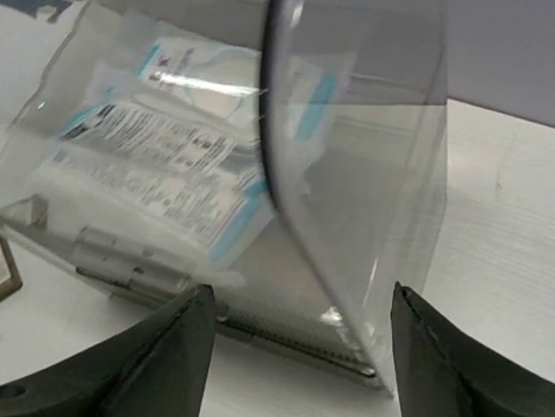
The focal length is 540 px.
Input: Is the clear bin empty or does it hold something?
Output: It holds packets
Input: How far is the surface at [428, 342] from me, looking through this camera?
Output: 102 mm
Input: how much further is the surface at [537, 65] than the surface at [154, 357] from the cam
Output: 276 mm
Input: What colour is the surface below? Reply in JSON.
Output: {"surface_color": "white"}
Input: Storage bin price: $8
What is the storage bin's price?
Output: $8
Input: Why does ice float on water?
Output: Ice floats because it is less dense than liquid water.
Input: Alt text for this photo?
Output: A gripper's two black fingers near a clear plastic bin holding white and blue packets.
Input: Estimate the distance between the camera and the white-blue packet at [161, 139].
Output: 288 mm
